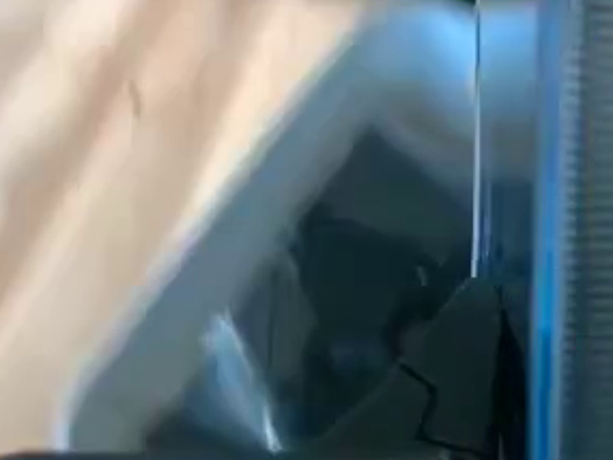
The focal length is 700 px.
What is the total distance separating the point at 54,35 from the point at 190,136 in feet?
0.305

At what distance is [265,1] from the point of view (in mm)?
405

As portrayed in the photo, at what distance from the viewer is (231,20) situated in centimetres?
39.7

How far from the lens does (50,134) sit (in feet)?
1.112

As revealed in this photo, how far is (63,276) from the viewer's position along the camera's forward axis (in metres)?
0.297

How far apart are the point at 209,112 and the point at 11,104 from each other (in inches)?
3.37

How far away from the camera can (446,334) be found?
0.083m

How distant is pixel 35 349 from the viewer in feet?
0.919

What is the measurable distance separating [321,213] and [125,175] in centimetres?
10.1

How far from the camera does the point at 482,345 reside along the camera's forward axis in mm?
80

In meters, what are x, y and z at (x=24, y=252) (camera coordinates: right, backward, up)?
(-0.108, -0.304, -0.008)

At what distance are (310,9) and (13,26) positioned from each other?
14.8cm

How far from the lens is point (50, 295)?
0.292m

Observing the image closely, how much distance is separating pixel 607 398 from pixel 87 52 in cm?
35.9

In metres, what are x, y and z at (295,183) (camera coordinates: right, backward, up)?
(-0.003, -0.281, 0.018)

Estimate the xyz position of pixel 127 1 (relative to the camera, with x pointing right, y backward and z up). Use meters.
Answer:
(-0.093, -0.398, 0.124)

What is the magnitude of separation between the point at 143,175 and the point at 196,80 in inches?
2.50

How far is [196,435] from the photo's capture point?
0.224 m
